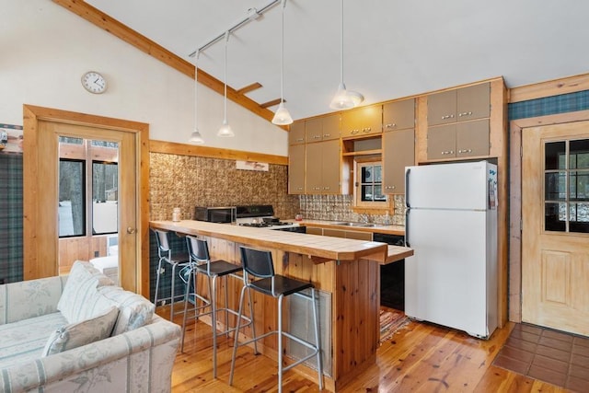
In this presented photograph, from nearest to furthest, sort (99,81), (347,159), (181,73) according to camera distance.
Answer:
(99,81), (181,73), (347,159)

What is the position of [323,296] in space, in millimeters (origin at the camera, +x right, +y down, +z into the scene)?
(208, 720, 2295)

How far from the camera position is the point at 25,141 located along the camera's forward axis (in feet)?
9.66

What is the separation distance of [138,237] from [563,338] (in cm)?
452

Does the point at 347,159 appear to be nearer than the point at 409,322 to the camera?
No

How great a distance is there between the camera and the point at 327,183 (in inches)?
192

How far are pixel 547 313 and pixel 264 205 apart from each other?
366 centimetres

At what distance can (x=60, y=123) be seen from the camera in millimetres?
3201

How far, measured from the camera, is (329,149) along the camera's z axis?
485 centimetres

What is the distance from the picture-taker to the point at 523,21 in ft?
8.48

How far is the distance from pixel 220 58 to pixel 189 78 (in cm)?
56

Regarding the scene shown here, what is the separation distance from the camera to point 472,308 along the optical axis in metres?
3.03

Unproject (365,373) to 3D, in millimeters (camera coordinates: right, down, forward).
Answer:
(544, 1349, 2441)

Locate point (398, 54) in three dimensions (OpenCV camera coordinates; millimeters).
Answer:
(1045, -1430, 3227)

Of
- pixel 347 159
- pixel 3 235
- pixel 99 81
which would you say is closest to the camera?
pixel 3 235

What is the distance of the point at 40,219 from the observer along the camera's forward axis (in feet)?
10.2

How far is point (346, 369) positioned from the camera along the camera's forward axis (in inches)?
90.4

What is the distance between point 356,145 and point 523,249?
2.47 meters

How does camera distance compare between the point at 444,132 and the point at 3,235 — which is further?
the point at 444,132

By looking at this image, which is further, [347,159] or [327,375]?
[347,159]

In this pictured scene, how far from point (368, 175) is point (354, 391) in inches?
125

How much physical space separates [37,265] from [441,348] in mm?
3838

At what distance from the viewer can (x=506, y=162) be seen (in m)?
3.45
